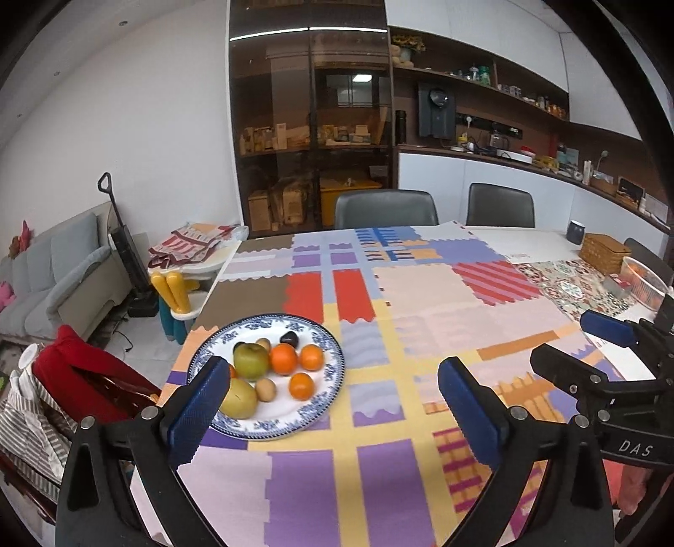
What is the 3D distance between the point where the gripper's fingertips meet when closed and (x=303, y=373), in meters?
0.190

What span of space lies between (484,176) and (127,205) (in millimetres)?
2454

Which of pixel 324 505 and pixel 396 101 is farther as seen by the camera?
pixel 396 101

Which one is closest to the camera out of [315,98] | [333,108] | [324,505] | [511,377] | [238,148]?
[324,505]

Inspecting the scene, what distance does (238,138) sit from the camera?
114.4 cm

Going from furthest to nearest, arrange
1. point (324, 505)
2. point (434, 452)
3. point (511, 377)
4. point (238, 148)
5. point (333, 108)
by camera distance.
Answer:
point (333, 108)
point (238, 148)
point (511, 377)
point (434, 452)
point (324, 505)

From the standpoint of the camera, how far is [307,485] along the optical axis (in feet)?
0.665

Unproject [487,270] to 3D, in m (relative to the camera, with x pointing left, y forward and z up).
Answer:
(-0.375, 0.553, 0.039)

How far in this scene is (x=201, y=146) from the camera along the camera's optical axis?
135.8 centimetres

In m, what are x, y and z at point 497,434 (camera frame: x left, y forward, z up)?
(-0.051, 0.059, -0.046)

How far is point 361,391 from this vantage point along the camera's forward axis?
30.5 centimetres

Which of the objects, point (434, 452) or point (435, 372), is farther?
point (435, 372)

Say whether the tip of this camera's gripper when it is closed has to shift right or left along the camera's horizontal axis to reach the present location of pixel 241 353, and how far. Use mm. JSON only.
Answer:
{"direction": "left", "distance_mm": 116}

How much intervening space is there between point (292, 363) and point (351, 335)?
0.115 metres

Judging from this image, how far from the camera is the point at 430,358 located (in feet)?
1.128

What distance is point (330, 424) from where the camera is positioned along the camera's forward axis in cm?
26.7

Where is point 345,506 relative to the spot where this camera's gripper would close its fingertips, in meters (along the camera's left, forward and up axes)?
(-0.011, 0.051, -0.177)

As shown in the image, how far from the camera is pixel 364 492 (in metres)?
0.193

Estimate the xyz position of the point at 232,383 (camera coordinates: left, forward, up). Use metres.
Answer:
(0.115, 0.263, -0.110)

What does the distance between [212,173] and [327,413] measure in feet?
5.546

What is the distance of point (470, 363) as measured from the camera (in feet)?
1.069

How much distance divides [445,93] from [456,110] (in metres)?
0.173

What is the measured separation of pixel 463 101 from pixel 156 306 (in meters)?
2.708

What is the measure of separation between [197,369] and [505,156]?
176.9cm

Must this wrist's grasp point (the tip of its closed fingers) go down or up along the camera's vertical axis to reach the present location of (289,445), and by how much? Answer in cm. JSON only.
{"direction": "down", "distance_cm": 14.0}

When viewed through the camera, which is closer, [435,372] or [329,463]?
[329,463]

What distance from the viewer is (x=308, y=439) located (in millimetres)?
250
